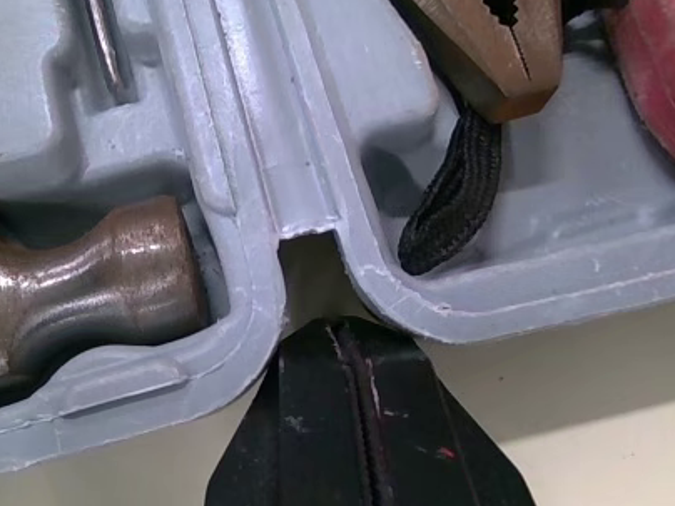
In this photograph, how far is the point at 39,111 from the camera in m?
0.086

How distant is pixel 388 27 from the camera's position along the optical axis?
9.3 centimetres

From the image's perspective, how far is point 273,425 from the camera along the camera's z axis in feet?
0.226

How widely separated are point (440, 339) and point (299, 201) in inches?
0.97

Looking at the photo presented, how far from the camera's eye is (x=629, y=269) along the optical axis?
0.269 feet

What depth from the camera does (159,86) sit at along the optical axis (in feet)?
0.301

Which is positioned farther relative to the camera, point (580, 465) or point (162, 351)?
point (580, 465)

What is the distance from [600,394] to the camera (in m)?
0.102

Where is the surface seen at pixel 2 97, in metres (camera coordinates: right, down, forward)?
(-0.047, -0.022, 0.087)

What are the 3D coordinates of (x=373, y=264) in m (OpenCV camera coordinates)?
(0.004, 0.002, 0.081)

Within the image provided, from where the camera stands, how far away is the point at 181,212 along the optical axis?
8.7 cm

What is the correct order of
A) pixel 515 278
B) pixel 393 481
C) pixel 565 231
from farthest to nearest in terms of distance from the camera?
pixel 565 231, pixel 515 278, pixel 393 481

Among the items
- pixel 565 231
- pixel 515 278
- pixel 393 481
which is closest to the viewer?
pixel 393 481

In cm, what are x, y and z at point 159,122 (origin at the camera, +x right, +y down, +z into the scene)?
(-2.5, -1.8, 9.0)

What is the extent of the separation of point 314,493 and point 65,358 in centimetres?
4.1

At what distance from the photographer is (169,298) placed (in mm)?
80

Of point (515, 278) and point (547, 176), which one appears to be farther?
point (547, 176)

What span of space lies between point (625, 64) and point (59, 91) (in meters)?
0.085

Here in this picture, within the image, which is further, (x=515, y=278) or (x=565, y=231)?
(x=565, y=231)

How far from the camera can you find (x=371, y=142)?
9.0 cm

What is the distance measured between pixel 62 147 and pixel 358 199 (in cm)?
4.1

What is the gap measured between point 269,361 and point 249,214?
1.9cm

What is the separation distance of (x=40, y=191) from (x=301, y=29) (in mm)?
42
